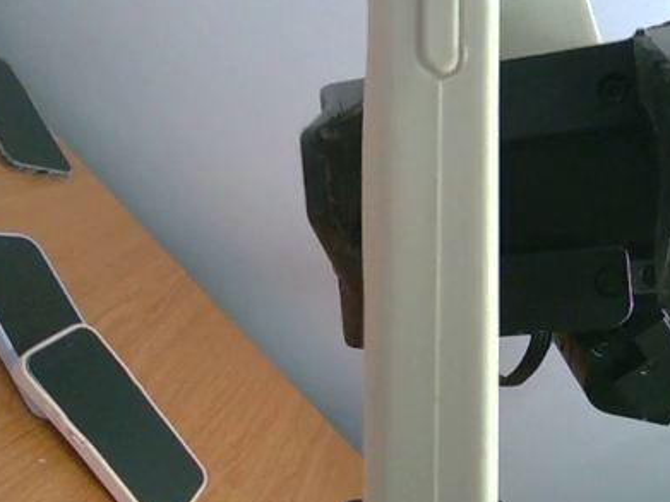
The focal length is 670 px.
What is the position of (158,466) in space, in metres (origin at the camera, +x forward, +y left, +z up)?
(0.475, 0.123, -0.151)

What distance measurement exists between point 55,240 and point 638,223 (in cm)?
53.4

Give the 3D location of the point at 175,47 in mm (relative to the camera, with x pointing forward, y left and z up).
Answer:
(721, 161, 207)

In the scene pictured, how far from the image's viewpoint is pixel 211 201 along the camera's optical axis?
2.468 feet

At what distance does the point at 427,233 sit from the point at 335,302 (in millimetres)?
701

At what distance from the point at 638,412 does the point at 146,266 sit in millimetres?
512

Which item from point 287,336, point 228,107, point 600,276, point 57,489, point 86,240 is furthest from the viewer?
point 287,336

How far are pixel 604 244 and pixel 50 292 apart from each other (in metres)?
0.455

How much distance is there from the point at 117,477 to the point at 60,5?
0.509m

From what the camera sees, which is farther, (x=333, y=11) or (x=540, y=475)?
(x=540, y=475)

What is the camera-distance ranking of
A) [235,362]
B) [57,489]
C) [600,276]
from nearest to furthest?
[600,276] → [57,489] → [235,362]

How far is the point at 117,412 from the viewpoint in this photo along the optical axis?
47.4cm

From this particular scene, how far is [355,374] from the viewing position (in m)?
0.773

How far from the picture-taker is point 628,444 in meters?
0.738

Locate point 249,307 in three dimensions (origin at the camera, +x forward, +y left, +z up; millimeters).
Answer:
(774, 95, -65)

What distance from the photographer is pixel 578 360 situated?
266mm

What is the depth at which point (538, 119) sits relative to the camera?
0.526ft

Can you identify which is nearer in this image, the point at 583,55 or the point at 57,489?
the point at 583,55

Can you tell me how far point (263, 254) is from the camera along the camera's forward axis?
0.756 m

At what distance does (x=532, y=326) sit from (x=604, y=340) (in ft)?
0.371

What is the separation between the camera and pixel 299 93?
2.329 feet

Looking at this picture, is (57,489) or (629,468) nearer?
(57,489)

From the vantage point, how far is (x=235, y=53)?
712 millimetres
